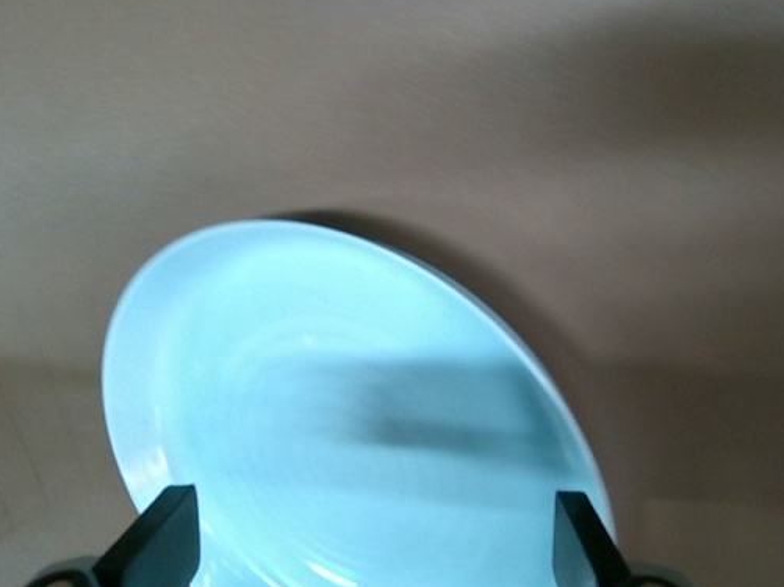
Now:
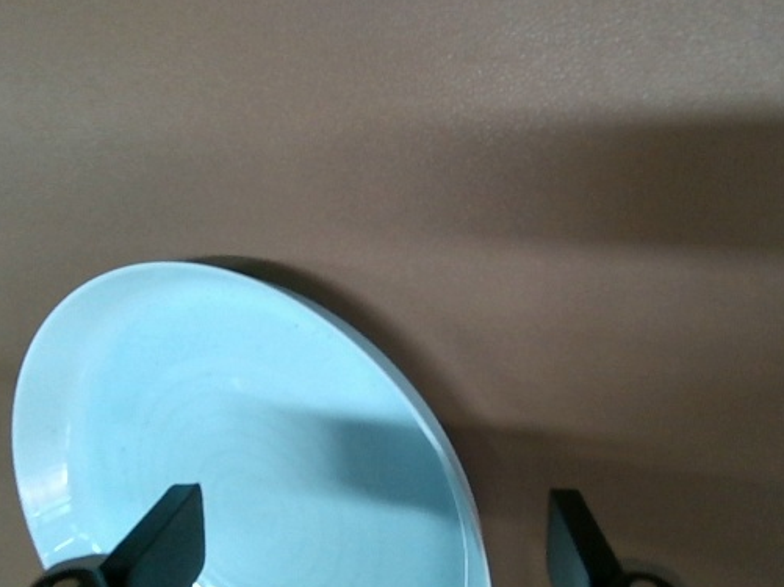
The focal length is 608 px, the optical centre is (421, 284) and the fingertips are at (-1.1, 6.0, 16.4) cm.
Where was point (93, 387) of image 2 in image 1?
[172, 370]
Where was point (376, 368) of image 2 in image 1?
[449, 298]
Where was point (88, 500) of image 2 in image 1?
[188, 479]
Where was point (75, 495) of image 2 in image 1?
[176, 476]
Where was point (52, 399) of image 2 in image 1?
[137, 388]
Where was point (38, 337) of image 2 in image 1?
[112, 329]
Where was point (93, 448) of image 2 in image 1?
[183, 428]
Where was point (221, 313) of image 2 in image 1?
[281, 272]
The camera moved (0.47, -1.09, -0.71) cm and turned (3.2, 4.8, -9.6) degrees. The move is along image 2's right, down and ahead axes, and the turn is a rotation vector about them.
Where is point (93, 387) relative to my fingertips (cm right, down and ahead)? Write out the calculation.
Match in image 1: (172, 370)
Lens distortion: small
With the camera's turn undone = (172, 370) rotated by (-3.2, -4.8, 9.6) degrees = (94, 360)
Disparity in y = 360 - 387 = -27 px
Pixels from centre = 360 - 284 = 76 px
Depth = (focal length · move down - pixels from centre · move ahead) / disparity = (608 · (-1.09) - 76 · (-0.71)) / (-27) = (-662.72 - (-53.96)) / (-27) = -608.76 / (-27) = 22.5 cm
Right of the camera ≈ -12.3 cm
Down from the camera ≈ 3.9 cm
Offset = (right, down, depth) - fingertips = (-12.3, 3.9, 22.5) - (-1.1, 6.0, 16.4) = (-11.2, -2.1, 6.1) cm
Between the fingers? no
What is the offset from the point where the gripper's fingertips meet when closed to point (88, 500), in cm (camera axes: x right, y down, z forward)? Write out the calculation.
Match in image 1: (188, 479)
Lens distortion: small
With the camera's turn undone = (188, 479) rotated by (-3.2, -4.8, 9.6) degrees = (88, 477)
Disparity in y = 477 - 500 = -23 px
Pixels from centre = 477 - 284 = 193 px
Depth = (focal length · move down - pixels from centre · move ahead) / disparity = (608 · (-1.09) - 193 · (-0.71)) / (-23) = (-662.72 - (-137.03)) / (-23) = -525.69 / (-23) = 22.9 cm
Right of the camera ≈ -12.7 cm
Down from the camera ≈ 8.2 cm
Offset = (right, down, depth) - fingertips = (-12.7, 8.2, 22.9) - (-1.1, 6.0, 16.4) = (-11.6, 2.2, 6.5) cm
Between the fingers? no
